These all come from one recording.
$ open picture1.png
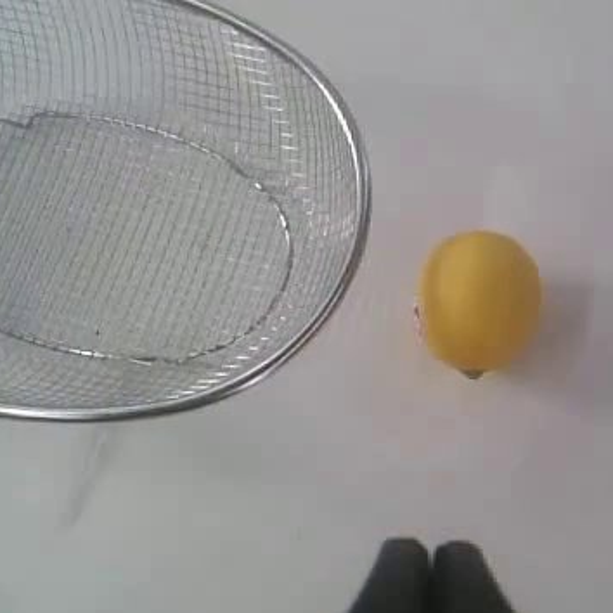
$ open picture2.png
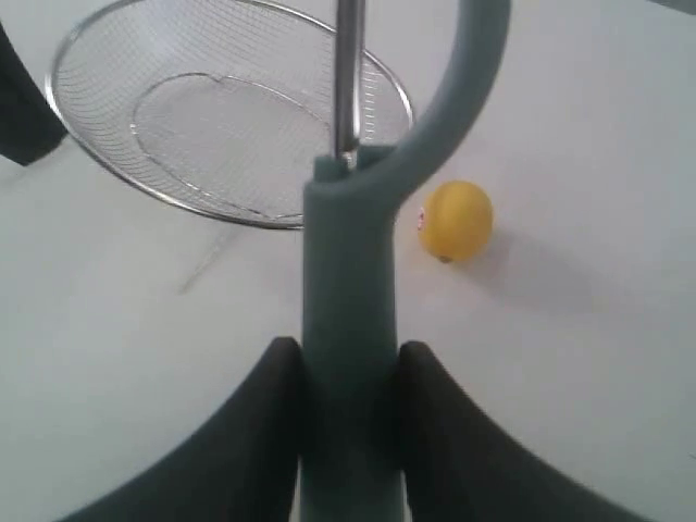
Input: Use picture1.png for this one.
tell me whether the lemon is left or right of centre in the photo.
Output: right
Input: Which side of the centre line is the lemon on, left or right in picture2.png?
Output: right
